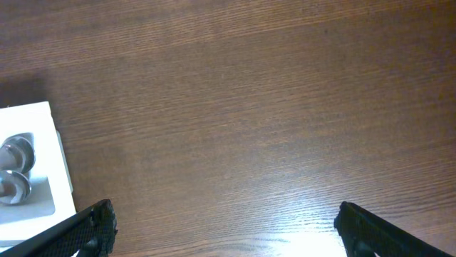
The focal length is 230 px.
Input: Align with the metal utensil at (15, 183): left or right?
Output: left
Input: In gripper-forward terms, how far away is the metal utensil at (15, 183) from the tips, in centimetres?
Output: 12.7 centimetres
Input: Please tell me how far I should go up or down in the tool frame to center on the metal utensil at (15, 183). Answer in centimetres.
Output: down 8.6 centimetres
